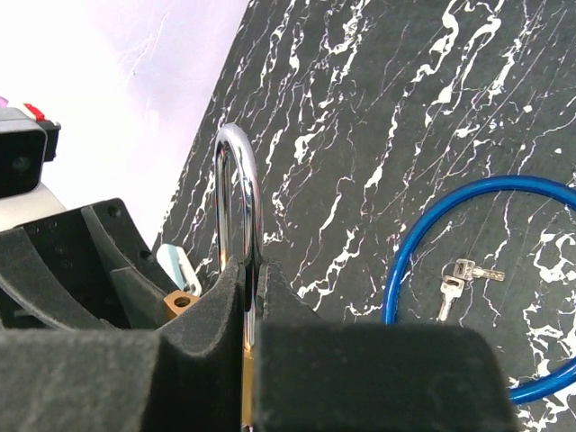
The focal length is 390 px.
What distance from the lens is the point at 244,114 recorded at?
0.623 m

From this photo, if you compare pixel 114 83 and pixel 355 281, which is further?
pixel 114 83

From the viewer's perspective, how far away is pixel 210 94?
70.1cm

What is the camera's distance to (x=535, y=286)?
32.0cm

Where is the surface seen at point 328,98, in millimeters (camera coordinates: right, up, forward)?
(53, 153, 512)

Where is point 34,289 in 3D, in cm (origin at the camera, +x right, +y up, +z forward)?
(-11.3, -3.3, 16.9)

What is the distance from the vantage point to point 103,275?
207mm

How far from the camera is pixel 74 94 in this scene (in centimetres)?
59.1

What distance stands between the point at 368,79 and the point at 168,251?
38.8 centimetres

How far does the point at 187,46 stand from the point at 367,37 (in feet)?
1.142

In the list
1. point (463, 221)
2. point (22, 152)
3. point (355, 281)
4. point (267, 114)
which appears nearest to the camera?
point (22, 152)

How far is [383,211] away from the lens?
423 millimetres

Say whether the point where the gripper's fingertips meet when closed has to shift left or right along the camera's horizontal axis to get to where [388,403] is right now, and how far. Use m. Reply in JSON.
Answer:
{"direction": "right", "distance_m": 0.020}

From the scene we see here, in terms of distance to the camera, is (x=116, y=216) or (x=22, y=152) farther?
(x=116, y=216)

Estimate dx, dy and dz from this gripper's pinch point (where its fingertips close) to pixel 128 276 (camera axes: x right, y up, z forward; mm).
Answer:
(-71, -13, 52)

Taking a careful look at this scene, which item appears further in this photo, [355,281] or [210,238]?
[210,238]

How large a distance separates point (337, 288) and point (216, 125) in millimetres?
373

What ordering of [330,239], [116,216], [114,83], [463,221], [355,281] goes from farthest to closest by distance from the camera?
[114,83] → [330,239] → [355,281] → [463,221] → [116,216]

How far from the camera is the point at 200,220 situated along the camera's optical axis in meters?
0.636

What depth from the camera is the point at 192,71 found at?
70.6 centimetres

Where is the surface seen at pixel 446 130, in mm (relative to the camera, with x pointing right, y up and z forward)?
(160, 87, 399)

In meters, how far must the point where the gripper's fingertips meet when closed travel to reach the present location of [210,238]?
0.474

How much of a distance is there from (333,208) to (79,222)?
31.0cm

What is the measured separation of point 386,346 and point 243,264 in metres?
0.102

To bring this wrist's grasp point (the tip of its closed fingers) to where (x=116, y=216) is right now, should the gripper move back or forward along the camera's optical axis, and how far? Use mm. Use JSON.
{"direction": "forward", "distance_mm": 70}

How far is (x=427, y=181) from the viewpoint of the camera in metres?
0.400

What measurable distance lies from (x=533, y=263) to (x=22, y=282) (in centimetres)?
35.6
